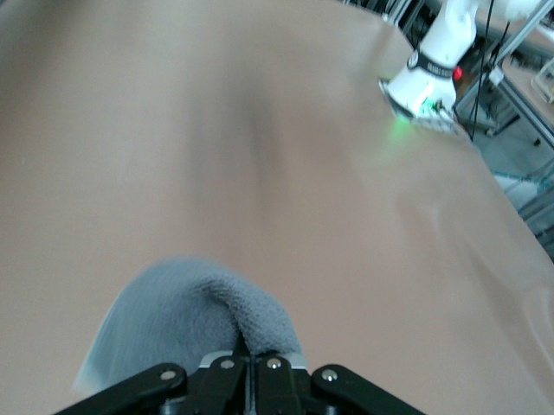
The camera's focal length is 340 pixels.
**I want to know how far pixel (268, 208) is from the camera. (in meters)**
The camera is 0.588 m from pixel (268, 208).

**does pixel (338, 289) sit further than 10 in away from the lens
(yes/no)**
Yes

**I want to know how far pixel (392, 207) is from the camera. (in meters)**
Roughly 0.705 m from the viewpoint.

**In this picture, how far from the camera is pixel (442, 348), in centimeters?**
52.3 cm from the camera.

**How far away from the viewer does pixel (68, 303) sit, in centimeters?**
About 39.3 cm from the camera.

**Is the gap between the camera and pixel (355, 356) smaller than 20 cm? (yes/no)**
No

